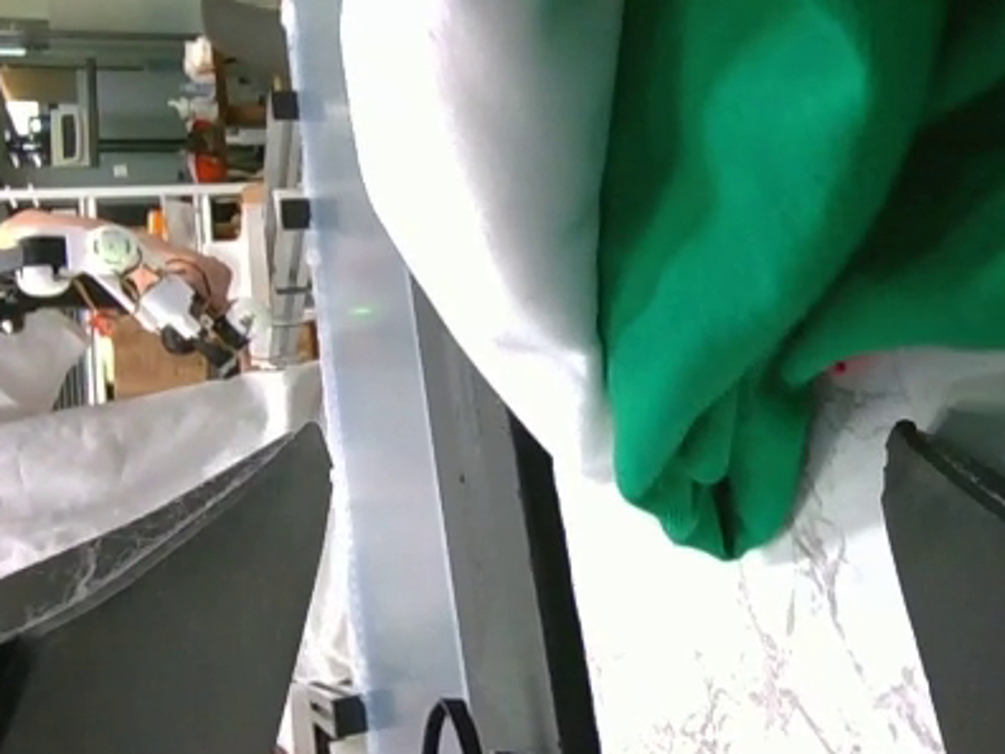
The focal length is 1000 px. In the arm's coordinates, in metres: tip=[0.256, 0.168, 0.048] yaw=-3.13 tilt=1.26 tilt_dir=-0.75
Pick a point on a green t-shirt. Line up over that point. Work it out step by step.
Green t-shirt: at (927, 46)
Where the gripper would land: (690, 454)
Gap right in the image ≈ 0.070 m
Gap up in the image ≈ 0.052 m
Image right, in the arm's axes = (cos(yaw), sin(yaw)) = (cos(-3.13), sin(-3.13)) = (-1.000, -0.012)
Image up, in the arm's axes = (-sin(yaw), cos(yaw)) = (0.012, -1.000)
Move = gap right × image right + gap up × image up = 0.070 × (-1.000, -0.012) + 0.052 × (0.012, -1.000) = (-0.069, -0.053) m
New position = tip + move = (0.256, 0.168) + (-0.069, -0.053) = (0.187, 0.115) m
Length of the move = √((-0.069)² + (-0.053)²) = 0.087 m
Lined up to begin with (within 0.02 m)? 0.087 ≥ 0.02, so no
